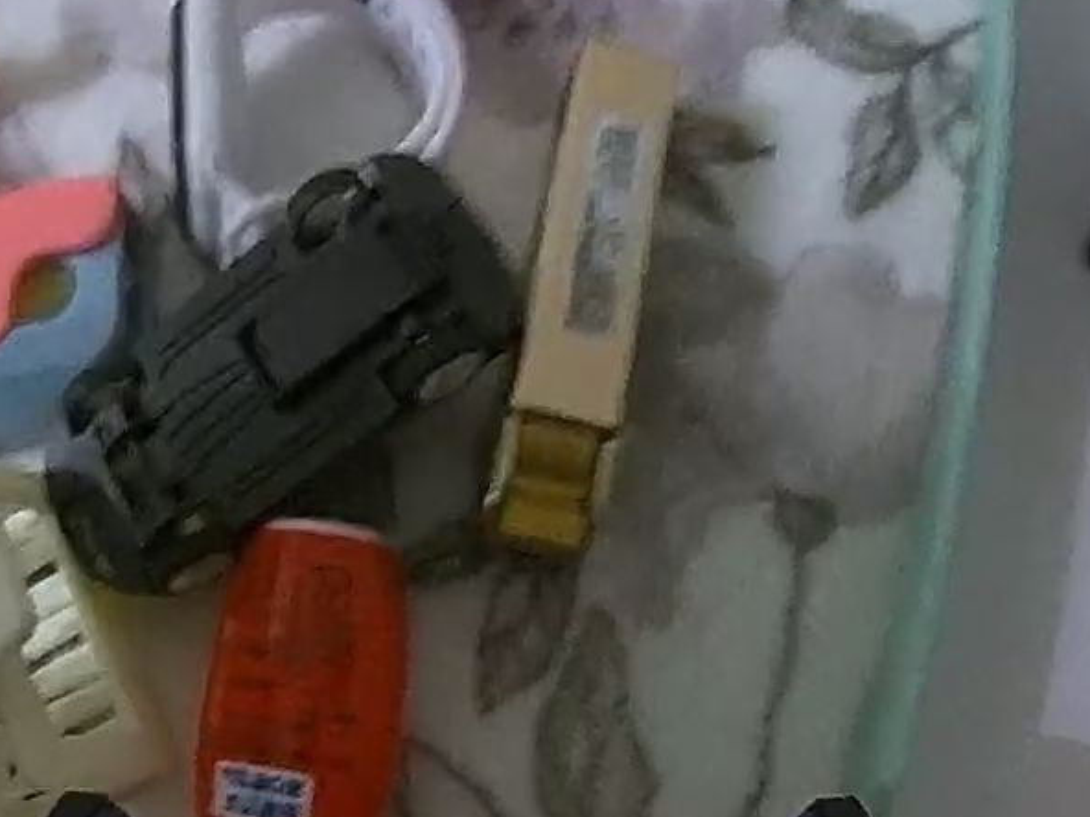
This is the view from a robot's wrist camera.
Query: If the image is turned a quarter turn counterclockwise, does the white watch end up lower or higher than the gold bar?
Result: Lower
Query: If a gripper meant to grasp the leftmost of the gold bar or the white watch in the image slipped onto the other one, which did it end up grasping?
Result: The gold bar
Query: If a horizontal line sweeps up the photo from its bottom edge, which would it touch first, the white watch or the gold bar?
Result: The gold bar
